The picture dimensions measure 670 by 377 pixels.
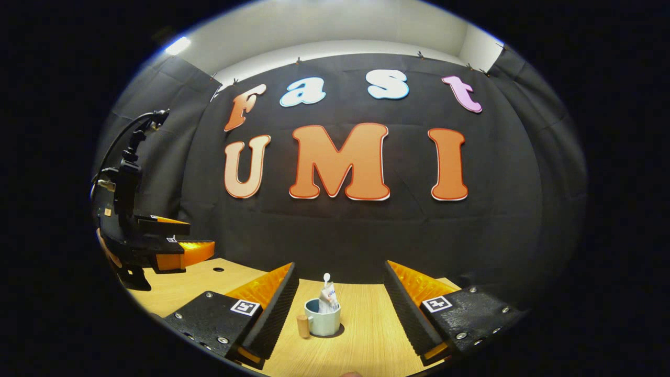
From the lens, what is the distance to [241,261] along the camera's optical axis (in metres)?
0.674

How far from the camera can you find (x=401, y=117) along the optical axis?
1.806 feet

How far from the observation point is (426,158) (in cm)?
51.9

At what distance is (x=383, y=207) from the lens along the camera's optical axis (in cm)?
54.4

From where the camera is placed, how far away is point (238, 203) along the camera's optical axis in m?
0.681

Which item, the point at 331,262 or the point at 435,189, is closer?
the point at 435,189

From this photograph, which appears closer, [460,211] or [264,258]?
[460,211]

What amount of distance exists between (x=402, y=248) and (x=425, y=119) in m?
0.565

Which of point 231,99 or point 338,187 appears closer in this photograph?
point 338,187

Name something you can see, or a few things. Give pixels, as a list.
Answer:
- plain white ceiling strip (340,31)

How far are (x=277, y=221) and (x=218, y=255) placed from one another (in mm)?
510

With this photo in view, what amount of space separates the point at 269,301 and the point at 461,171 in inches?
26.33

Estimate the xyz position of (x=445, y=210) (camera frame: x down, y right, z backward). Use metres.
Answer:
(0.064, 0.383, -0.500)

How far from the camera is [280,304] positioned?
0.281 feet

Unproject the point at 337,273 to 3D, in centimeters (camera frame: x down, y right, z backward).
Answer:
(34.5, 0.3, -58.3)

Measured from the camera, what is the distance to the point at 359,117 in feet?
1.911

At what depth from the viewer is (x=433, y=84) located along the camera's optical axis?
53.5cm

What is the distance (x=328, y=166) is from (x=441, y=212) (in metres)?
0.442
